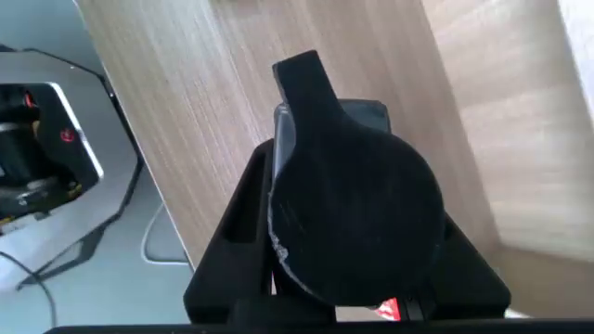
Tell me which of the surface at (x=216, y=40) and the surface at (x=96, y=300) sits nearer to the lens. -> the surface at (x=216, y=40)
Which is at a greater distance from the camera, the surface at (x=118, y=286) or the surface at (x=177, y=70)? -> the surface at (x=118, y=286)
Tell me the distance between the camera and the surface at (x=87, y=296). -> 91.6 centimeters
Quick sanity check: the surface at (x=143, y=291) more than 43 centimeters out from the camera? -> yes
